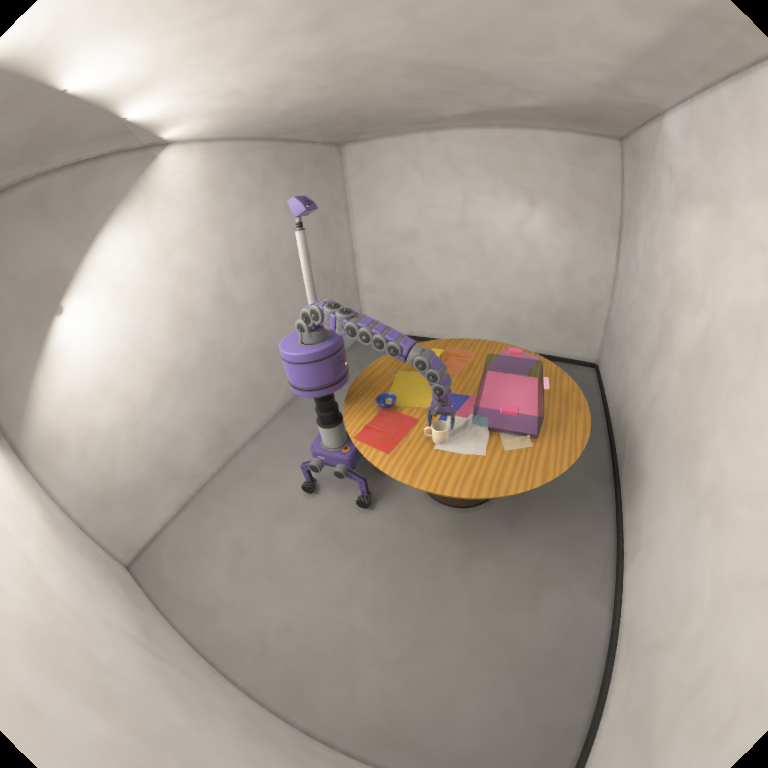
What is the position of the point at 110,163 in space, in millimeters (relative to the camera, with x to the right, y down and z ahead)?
(-1648, -1329, 1007)

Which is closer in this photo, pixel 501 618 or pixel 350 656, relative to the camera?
pixel 350 656

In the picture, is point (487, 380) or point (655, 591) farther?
point (487, 380)

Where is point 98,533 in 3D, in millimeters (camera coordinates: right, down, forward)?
(-1947, 1020, 1309)

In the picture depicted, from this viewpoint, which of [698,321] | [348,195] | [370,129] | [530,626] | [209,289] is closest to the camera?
[698,321]

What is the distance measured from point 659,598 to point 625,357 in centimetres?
197.3

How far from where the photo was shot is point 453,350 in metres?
2.160

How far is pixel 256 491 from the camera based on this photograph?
214.9 centimetres

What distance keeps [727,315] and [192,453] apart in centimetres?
336.0

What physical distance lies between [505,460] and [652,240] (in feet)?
6.427

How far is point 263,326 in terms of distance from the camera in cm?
260.8

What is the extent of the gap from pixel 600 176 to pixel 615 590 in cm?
335.7

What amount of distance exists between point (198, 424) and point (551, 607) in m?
2.685

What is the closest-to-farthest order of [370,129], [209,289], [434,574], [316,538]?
[434,574] < [316,538] < [209,289] < [370,129]

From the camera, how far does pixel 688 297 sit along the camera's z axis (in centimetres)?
105.1

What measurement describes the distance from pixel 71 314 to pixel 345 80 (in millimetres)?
2018

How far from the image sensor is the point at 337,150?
9.472ft

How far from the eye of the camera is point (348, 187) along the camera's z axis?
3.191 metres

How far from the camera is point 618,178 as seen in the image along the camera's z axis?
1906 mm

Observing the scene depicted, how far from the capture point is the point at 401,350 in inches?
49.33

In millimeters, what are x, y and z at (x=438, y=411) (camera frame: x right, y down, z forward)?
(240, 121, 1352)

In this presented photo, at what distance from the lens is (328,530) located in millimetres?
1848
